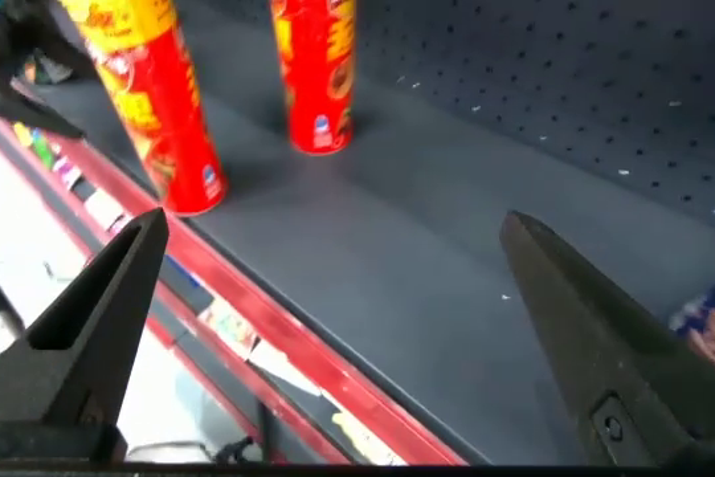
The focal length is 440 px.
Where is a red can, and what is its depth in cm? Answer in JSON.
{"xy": [314, 21], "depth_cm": 32.5}
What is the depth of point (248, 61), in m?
0.567
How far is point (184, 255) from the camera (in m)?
0.413
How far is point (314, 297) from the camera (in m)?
0.345
